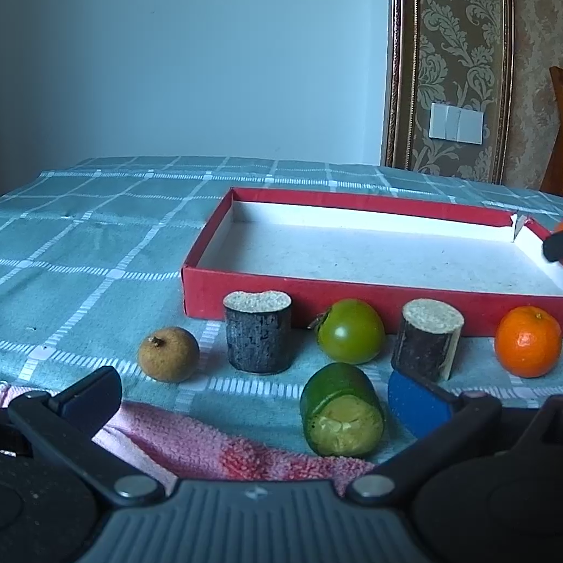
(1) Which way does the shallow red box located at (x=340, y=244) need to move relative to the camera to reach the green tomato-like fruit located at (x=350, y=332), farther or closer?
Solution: closer
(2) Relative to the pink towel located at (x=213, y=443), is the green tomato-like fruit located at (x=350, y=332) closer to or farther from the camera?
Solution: farther
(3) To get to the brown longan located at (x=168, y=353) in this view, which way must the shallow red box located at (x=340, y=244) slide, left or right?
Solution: left
